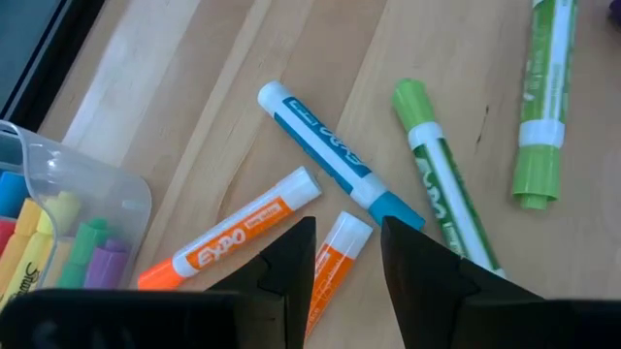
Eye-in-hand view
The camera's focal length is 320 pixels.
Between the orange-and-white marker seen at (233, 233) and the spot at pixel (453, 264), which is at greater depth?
the orange-and-white marker seen at (233, 233)
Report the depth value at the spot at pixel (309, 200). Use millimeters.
166 millimeters.
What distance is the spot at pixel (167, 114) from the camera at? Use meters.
Maybe 0.220 meters.
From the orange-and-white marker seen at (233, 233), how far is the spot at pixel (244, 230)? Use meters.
The distance is about 0.007 meters.
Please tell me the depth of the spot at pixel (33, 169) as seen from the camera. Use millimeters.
137 millimeters, roughly.
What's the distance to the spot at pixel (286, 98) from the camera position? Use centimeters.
It's about 17.6 centimeters away.
